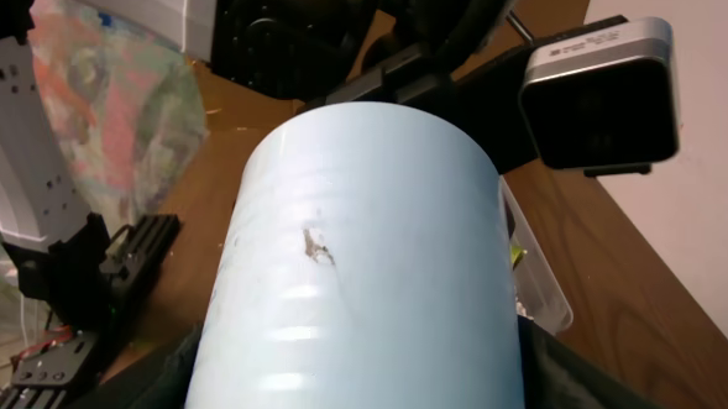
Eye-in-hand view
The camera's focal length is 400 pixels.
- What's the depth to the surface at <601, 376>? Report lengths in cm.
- about 6.7 cm
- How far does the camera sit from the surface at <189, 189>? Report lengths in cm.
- about 74.7 cm
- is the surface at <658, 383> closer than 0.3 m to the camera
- no
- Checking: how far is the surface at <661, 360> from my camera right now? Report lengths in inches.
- about 18.1 in
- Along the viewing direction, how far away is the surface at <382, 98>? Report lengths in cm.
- about 14.3 cm
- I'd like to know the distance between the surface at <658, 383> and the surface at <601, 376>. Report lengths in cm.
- about 49.2 cm
